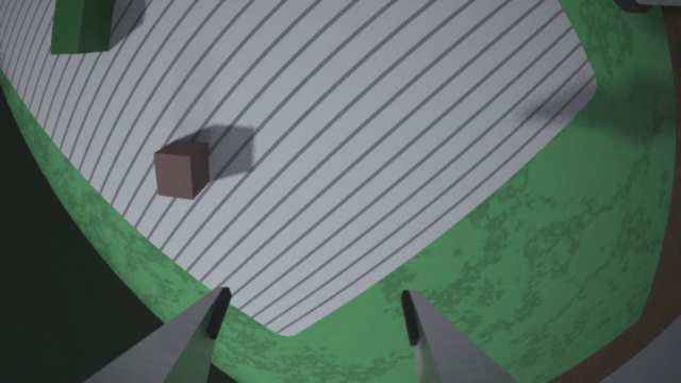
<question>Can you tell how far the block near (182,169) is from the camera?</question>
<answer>0.195 m.</answer>
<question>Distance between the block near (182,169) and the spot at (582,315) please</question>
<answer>0.568 m.</answer>
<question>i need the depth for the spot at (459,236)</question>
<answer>0.265 m.</answer>
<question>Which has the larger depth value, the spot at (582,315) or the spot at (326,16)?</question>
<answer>The spot at (582,315).</answer>
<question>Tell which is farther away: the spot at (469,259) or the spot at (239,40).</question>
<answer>The spot at (469,259).</answer>
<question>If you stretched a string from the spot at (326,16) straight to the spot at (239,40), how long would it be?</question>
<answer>0.065 m.</answer>
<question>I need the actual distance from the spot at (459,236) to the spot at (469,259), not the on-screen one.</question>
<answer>0.034 m.</answer>
